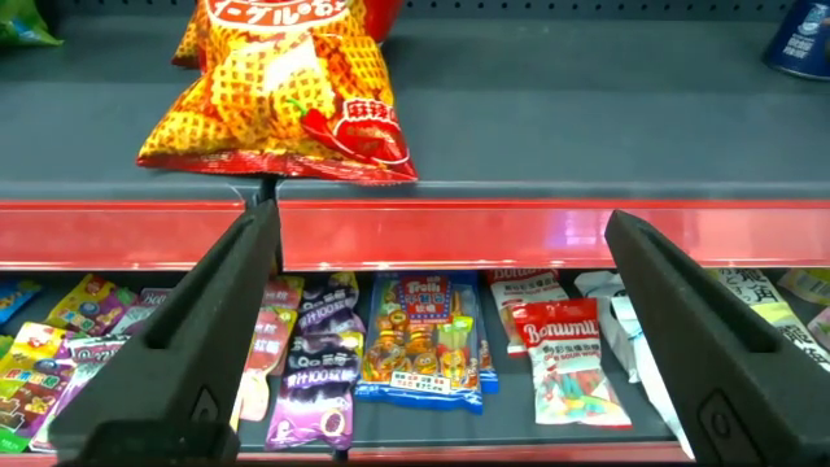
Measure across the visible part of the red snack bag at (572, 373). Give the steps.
True size ≈ 16.7 cm
Edges: (557, 301), (583, 424)
Size in pixels = √((583 − 557)² + (424 − 301)²) = 126 px
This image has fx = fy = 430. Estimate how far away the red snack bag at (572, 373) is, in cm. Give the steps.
Depth = focal length × true size ÷ size in pixels = 430 × 16.7 ÷ 126 = 57.0 cm
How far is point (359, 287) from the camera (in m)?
0.654
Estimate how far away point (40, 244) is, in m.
0.237
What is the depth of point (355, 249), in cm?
24.1
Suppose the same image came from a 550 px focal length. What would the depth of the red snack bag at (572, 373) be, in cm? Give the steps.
Depth = focal length × true size ÷ size in pixels = 550 × 16.7 ÷ 126 = 72.9 cm
